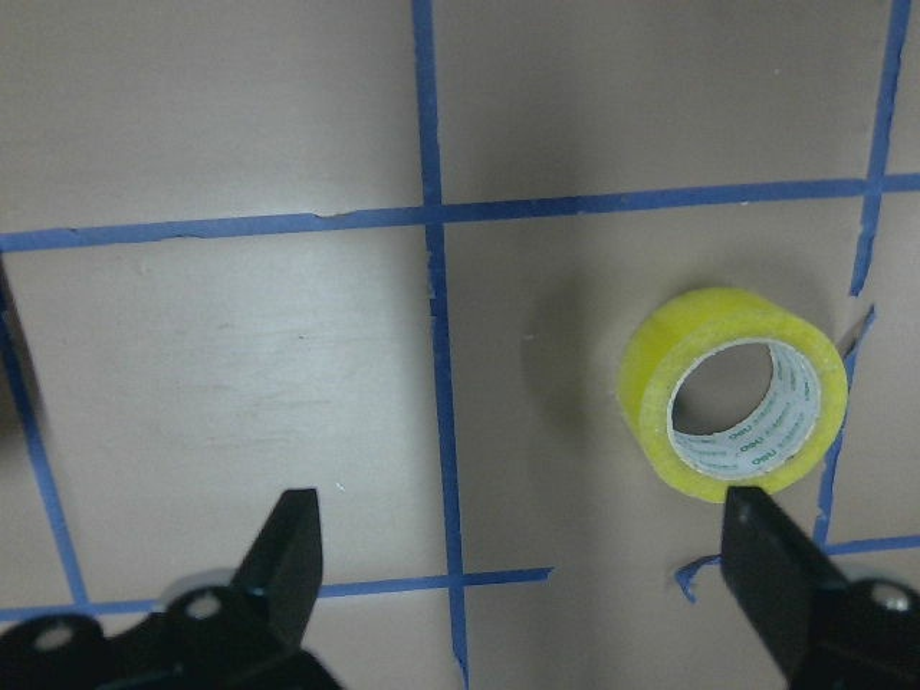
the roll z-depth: 37.6 centimeters.
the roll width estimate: 12.0 centimeters.
